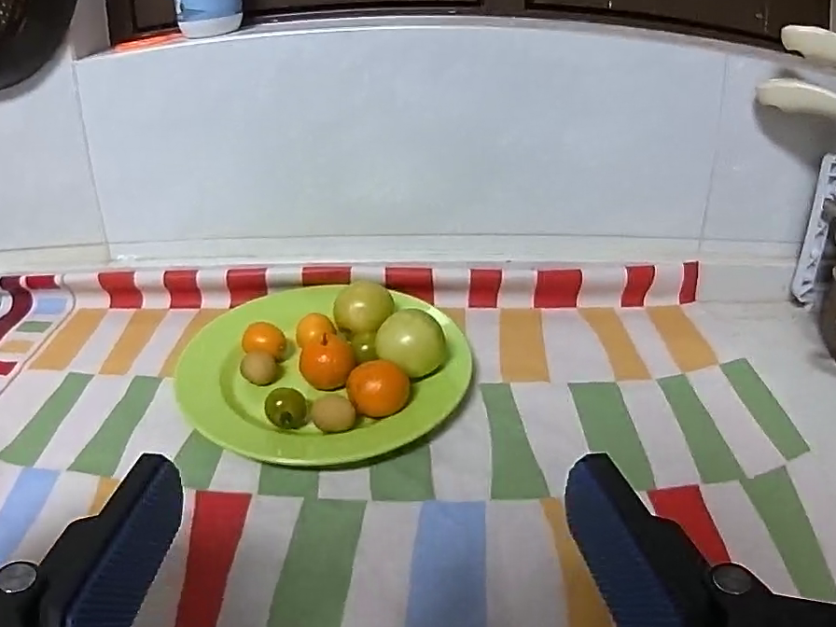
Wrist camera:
(1) Should the green plate located at (217, 400) be slid right or left to be centred horizontally, assuming the camera doesn't move?
Solution: right
(2) Going by the photo, to move the orange located at (378, 388) to where the green plate located at (217, 400) is, would you go right or left?
Solution: left
(3) With the gripper fingers opening to 60 mm, is the orange located at (378, 388) narrow enough to fit between them?
Solution: Yes
